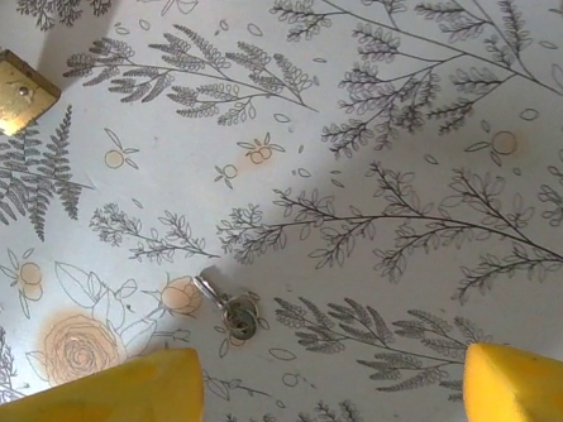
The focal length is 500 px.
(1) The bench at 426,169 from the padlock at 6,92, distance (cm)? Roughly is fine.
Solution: 17
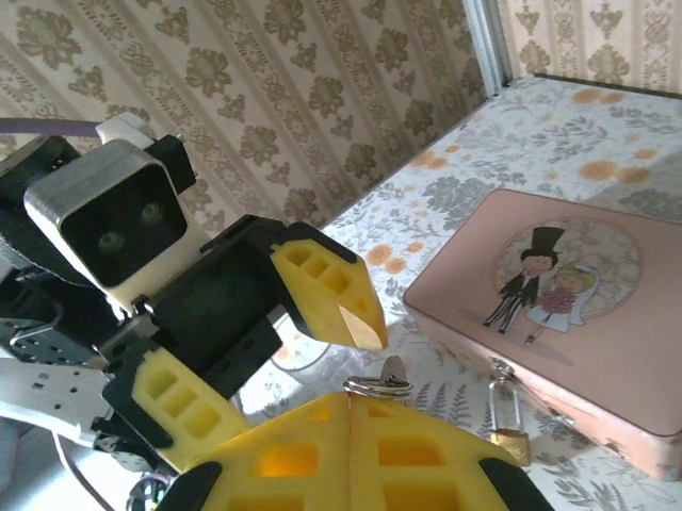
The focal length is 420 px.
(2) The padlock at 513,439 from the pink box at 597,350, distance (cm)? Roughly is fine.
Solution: 10
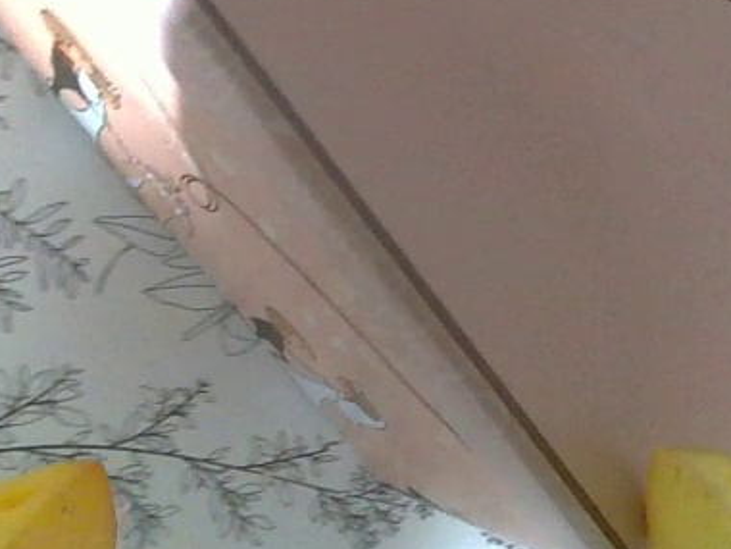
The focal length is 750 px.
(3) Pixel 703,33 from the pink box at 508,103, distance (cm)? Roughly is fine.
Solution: 4
